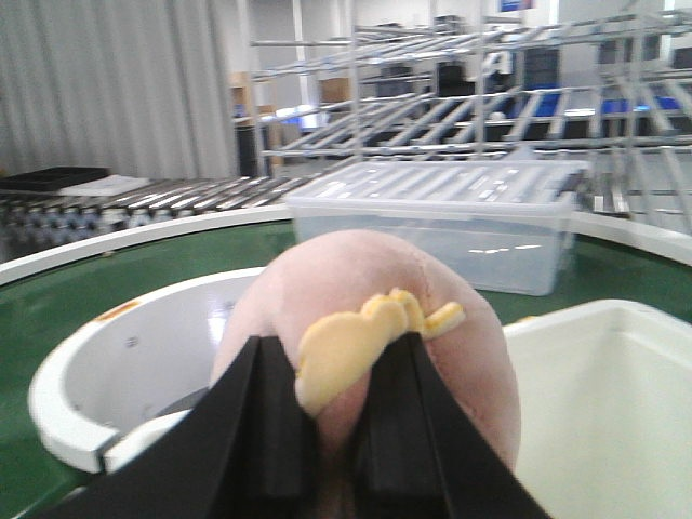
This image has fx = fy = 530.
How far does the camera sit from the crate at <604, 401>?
I'd say 43.2 cm.
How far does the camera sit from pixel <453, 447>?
I'd say 8.4 cm.
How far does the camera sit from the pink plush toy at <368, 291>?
I'd say 12.0 cm.
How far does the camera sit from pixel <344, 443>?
I'd say 10.2 cm.
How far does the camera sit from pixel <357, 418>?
I'd say 10.1 cm.
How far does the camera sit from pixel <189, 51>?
I'd say 256.6 cm.
